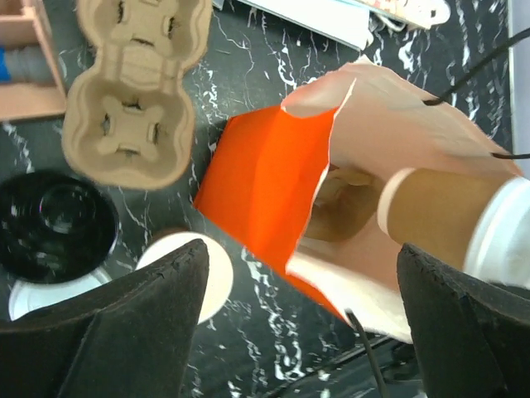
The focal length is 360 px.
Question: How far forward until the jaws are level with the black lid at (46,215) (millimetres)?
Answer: 122 millimetres

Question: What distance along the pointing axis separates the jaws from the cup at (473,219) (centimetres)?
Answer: 5.7 centimetres

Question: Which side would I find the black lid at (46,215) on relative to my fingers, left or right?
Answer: Left

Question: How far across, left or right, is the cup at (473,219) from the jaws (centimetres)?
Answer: Right by 11.0 centimetres

